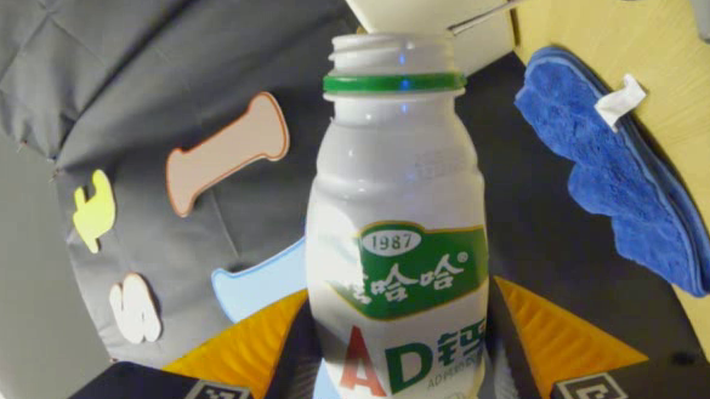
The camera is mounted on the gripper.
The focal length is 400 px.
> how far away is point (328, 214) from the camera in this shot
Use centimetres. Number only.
10.5
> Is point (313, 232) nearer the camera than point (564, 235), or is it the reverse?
point (313, 232)
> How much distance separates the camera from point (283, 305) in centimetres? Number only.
13.6
